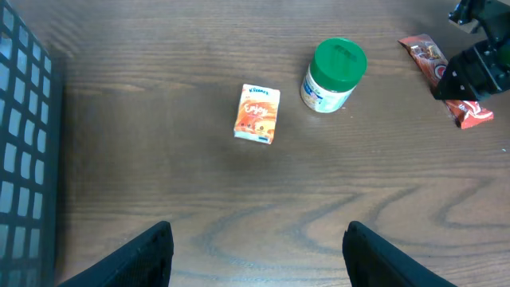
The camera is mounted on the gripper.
How long is the green-lidded jar at (337, 68) in reality? Tell me briefly.
0.099 m end to end.
Test: the green-lidded jar at (337, 68) width greater than 0.03 m? Yes or no?
yes
